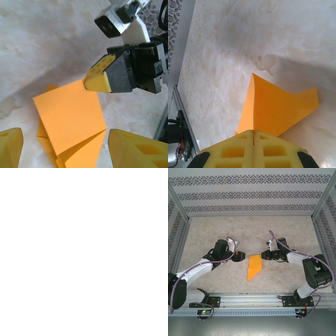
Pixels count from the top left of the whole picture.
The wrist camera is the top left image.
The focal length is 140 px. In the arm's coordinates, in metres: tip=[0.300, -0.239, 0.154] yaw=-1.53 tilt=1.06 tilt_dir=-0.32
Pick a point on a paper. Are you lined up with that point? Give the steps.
Paper: at (70, 115)
Spot straight below the gripper: (13, 147)
Offset right in the image ~ 0.063 m
Offset up in the image ~ 0.044 m
Image right, in the arm's axes = (cos(yaw), sin(yaw)) = (cos(-1.53), sin(-1.53)) = (0.041, -0.999)
Image up, in the arm's axes = (-sin(yaw), cos(yaw)) = (0.999, 0.041)
Move = offset right * image right + offset up * image up = 0.063 * (0.041, -0.999) + 0.044 * (0.999, 0.041) = (0.047, -0.061) m
New position = tip + move = (0.300, -0.239) + (0.047, -0.061) = (0.347, -0.300) m
Length of the move = sqrt(0.047**2 + (-0.061)**2) = 0.077 m
Lined up (within 0.02 m)? 0.077 >= 0.02, so no
